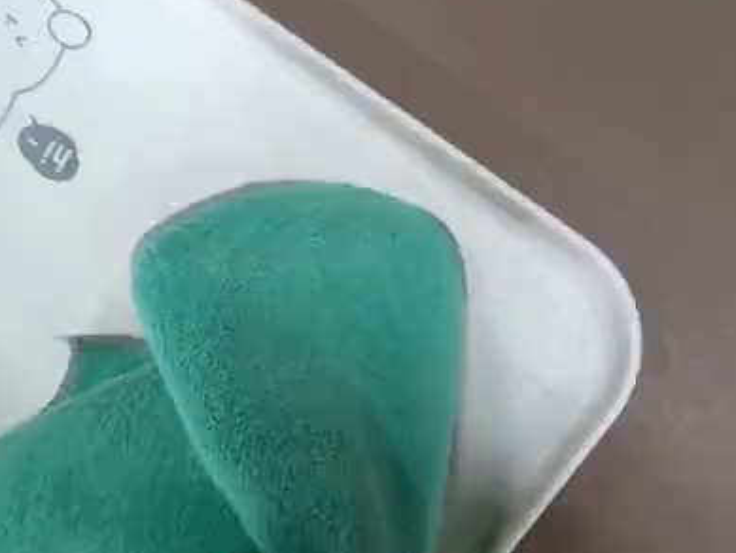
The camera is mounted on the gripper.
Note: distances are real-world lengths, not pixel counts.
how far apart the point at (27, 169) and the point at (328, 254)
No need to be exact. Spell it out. Fourteen centimetres.
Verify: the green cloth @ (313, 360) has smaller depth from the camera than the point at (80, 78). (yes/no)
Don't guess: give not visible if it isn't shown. Yes.
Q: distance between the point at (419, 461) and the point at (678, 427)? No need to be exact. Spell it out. Eight centimetres.
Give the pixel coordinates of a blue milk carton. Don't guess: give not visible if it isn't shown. not visible
